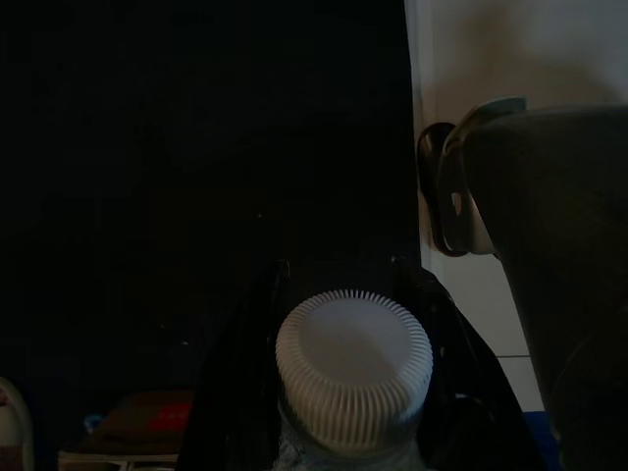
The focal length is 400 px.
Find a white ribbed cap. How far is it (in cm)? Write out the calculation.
Pixel: (354, 353)
Endpoints: (336, 292), (379, 449)
Span in the image = √((379 - 336)² + (449 - 292)²) = 163 px
Actual span ≈ 2.8 cm
Depth = focal length × actual span / span in the image = 400 × 2.8 / 163 = 6.9 cm
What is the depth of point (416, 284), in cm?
8.7
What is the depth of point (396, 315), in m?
0.07
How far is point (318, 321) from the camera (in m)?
0.07
